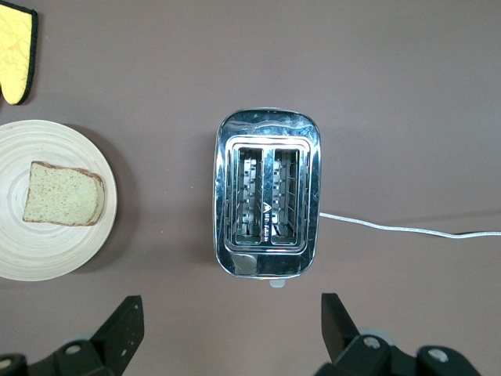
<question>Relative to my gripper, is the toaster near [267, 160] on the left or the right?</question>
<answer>right</answer>
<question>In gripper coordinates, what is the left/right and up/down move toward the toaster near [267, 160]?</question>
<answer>3.5 centimetres to the right; 6.9 centimetres up</answer>
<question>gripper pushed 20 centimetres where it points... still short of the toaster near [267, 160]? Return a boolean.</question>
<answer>True</answer>
